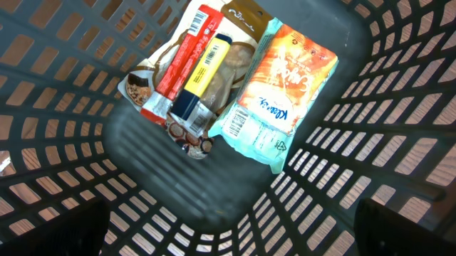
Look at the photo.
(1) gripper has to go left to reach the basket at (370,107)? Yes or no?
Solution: No
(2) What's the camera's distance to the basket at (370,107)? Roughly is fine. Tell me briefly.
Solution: Its depth is about 22 centimeters.
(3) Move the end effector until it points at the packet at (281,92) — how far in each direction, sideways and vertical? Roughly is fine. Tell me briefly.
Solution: Go 4 centimeters to the right and 2 centimeters up.
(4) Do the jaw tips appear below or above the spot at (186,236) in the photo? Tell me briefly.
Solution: In the photo, the jaw tips are above the spot at (186,236).
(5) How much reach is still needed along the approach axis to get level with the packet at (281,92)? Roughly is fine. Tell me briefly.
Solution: Looks like 11 centimeters.
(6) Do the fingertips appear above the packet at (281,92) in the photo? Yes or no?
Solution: No.
